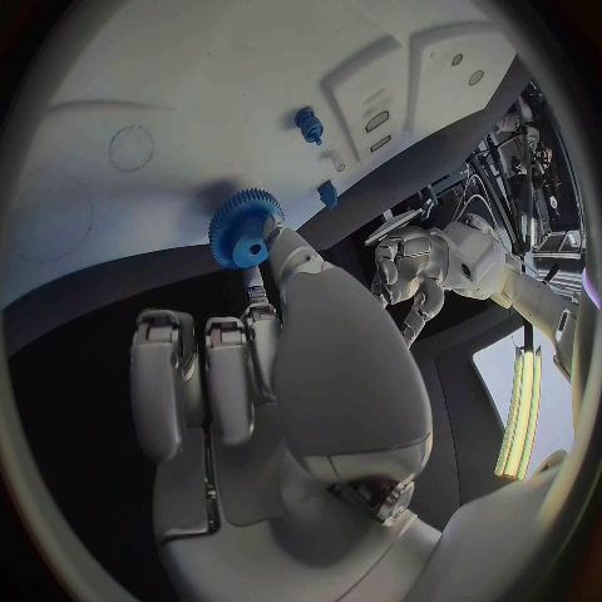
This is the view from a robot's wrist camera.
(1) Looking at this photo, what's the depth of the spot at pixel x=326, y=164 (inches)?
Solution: 6 in
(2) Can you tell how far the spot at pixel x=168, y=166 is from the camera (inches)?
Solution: 3 in
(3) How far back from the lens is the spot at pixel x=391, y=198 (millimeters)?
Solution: 395 mm
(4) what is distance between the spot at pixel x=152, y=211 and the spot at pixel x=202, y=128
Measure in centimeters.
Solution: 6 cm
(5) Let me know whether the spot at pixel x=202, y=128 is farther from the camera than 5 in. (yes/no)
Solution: no
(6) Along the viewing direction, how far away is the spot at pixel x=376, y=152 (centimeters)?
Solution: 14 cm
